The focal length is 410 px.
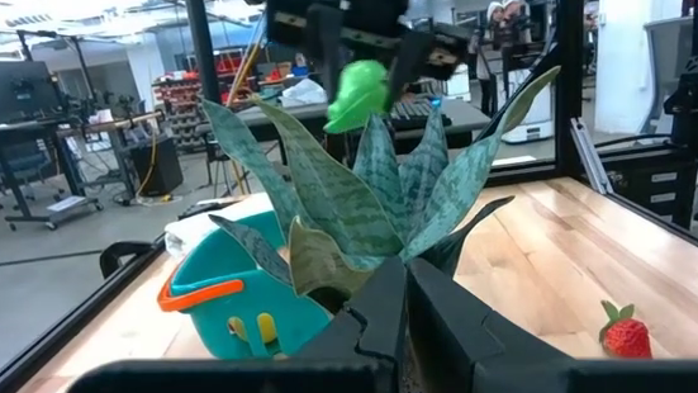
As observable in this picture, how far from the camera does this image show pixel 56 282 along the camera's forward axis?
107.91 inches

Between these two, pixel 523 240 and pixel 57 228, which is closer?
pixel 523 240

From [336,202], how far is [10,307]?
3.149 meters

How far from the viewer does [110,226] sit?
357.0cm

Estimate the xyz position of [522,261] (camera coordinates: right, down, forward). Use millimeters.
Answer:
(226, 85, 521)

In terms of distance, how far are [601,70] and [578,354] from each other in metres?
3.915

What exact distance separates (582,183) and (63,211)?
4376mm

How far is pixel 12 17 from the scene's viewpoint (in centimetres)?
432.0

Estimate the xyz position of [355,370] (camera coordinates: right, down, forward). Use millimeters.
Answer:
(1, 15, 34)

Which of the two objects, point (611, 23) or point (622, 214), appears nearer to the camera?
point (622, 214)

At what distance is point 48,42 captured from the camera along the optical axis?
4.434 meters

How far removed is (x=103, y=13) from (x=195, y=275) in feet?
16.683

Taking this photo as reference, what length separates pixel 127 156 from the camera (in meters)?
4.025

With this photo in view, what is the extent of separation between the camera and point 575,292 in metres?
0.440

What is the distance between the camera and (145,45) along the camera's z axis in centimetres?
458.5

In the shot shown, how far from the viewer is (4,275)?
2.961 meters

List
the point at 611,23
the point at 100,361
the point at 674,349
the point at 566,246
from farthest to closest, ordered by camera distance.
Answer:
the point at 611,23, the point at 566,246, the point at 100,361, the point at 674,349

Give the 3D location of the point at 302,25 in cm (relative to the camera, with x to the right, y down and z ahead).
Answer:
(-4.0, -14.7, 35.9)

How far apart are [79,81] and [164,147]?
1.437 m

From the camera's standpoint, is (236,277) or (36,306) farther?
(36,306)

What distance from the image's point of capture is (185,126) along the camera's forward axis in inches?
177.92

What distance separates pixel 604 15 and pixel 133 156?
14.578 feet

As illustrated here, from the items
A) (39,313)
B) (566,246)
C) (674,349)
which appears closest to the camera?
(674,349)
